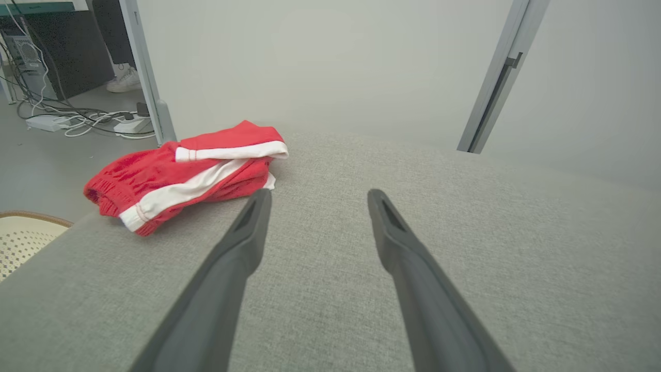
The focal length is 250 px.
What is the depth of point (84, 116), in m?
1.187
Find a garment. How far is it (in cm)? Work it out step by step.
Location: (181, 176)
Opposite edges: (99, 209), (283, 140)
Size in pixels = sqrt((283 - 99)^2 + (209 - 140)^2) = 197 px
Actual size ≈ 18.6 cm
Depth = focal length * actual size / size in pixels = 250 * 18.6 / 197 = 23.6 cm
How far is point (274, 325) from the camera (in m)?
0.172
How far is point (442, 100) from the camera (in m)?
0.639
